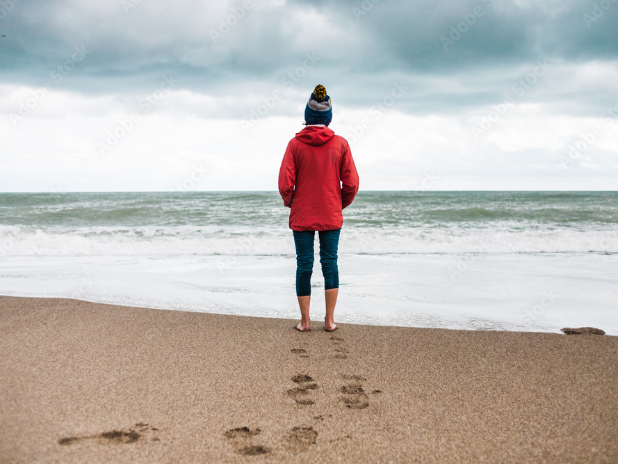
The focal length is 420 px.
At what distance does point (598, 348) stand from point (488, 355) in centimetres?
73

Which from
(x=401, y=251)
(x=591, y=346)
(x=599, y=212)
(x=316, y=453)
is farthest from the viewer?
(x=599, y=212)

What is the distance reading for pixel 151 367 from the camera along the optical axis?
2328mm

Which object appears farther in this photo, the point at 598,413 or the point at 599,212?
the point at 599,212

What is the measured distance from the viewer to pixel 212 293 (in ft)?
14.3

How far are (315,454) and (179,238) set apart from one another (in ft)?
29.5

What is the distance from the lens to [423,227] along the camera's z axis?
12.0 meters

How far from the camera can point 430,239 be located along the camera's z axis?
9.65m

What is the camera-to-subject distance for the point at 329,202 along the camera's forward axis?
121 inches

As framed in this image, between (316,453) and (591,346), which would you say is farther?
(591,346)

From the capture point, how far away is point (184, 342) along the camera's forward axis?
9.08 ft

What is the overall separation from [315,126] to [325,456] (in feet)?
7.24

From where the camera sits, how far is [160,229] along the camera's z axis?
11358 millimetres

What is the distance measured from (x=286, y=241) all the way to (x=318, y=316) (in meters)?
5.62

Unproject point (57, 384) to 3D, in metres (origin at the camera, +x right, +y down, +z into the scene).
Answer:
(-1.23, 0.75, 2.09)

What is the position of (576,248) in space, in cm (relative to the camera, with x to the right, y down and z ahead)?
(547, 34, 841)

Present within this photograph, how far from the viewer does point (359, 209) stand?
61.6 ft

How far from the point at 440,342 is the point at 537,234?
29.5 ft

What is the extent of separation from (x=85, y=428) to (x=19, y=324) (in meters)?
1.82

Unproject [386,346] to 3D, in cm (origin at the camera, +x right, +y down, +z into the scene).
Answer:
(51, 74, 272)

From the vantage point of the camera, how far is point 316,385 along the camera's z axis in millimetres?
2109

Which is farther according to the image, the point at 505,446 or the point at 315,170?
the point at 315,170

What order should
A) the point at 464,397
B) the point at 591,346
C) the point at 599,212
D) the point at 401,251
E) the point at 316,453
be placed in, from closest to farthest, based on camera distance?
the point at 316,453, the point at 464,397, the point at 591,346, the point at 401,251, the point at 599,212
